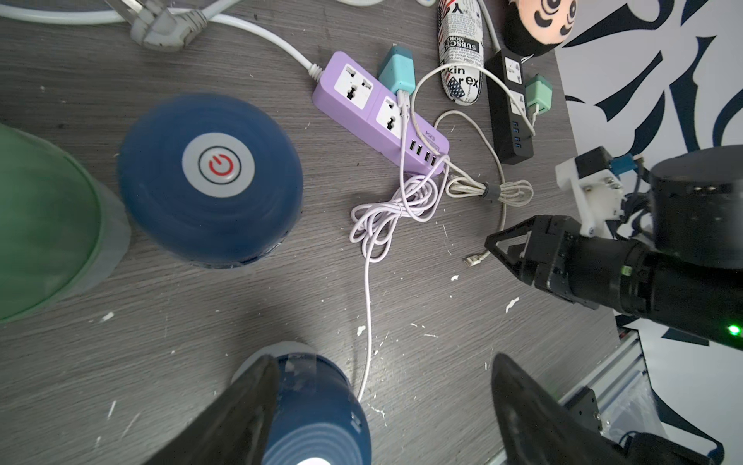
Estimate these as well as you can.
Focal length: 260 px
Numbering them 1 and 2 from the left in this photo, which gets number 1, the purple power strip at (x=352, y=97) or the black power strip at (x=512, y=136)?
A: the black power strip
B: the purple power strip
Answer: B
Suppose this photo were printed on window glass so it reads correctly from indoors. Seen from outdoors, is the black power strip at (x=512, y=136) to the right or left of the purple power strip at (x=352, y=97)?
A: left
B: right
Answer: A
